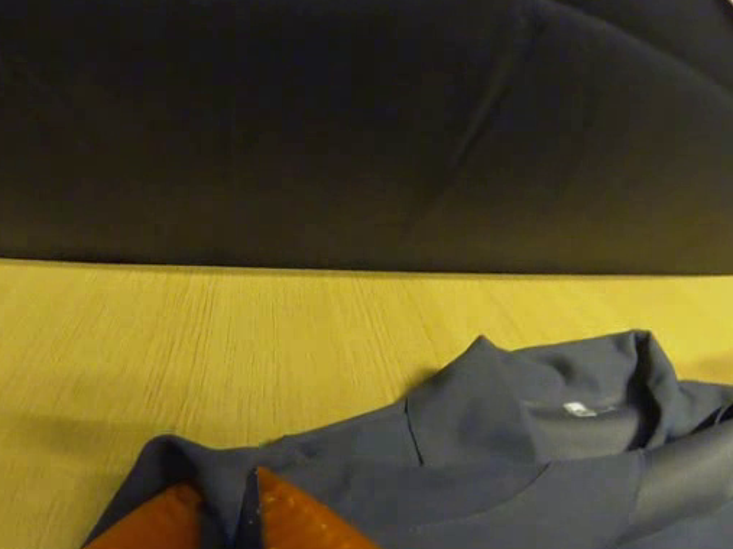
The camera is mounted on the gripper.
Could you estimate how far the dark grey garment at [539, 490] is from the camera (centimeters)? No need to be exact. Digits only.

20

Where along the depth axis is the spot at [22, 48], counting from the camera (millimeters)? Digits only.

165

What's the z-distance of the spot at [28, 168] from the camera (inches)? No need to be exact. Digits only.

9

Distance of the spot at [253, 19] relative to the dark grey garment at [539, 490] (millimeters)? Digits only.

299

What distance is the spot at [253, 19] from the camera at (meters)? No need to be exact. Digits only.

0.19

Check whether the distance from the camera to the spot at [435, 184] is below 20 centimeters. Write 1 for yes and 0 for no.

0

